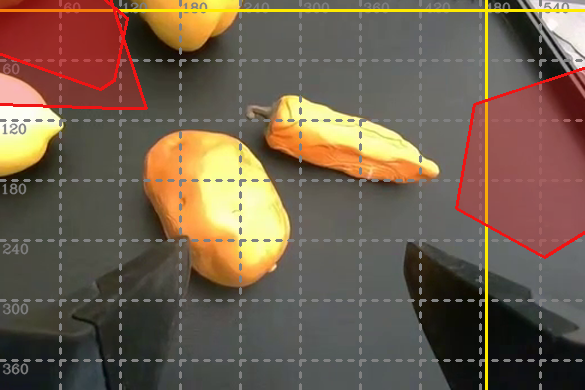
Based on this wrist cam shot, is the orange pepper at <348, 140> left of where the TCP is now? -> No
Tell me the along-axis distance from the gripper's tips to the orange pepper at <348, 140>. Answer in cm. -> Around 14.1 centimetres
